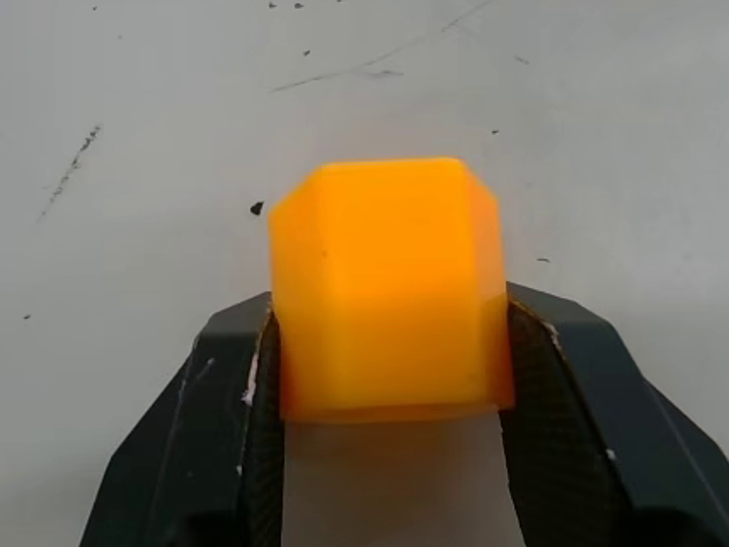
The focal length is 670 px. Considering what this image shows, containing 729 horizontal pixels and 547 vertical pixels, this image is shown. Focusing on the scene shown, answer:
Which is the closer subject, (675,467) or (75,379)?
(675,467)

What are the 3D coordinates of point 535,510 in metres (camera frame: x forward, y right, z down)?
(0.079, 0.020, 0.028)

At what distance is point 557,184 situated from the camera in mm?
111

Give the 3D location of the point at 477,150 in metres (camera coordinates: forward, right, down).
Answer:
(0.112, 0.019, -0.021)

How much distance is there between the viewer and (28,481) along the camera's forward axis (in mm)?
93

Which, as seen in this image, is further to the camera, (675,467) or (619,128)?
(619,128)

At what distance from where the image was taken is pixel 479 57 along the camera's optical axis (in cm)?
11.8

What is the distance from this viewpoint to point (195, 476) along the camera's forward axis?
2.43 inches

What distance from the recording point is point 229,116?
0.371 feet

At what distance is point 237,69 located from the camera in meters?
0.12

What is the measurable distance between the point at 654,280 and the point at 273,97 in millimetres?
69

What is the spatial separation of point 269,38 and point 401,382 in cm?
7.1

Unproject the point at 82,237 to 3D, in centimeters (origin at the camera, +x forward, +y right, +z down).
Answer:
(10.5, -4.6, -0.6)

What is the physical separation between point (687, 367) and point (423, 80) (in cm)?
6.2

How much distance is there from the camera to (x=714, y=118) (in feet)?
0.38

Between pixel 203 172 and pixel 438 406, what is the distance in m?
0.06

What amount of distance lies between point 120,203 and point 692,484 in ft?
0.29

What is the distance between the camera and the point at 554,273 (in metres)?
0.11

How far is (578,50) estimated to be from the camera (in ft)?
0.39

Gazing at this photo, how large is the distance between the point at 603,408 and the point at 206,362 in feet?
0.14

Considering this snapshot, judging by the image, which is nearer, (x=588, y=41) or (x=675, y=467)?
(x=675, y=467)
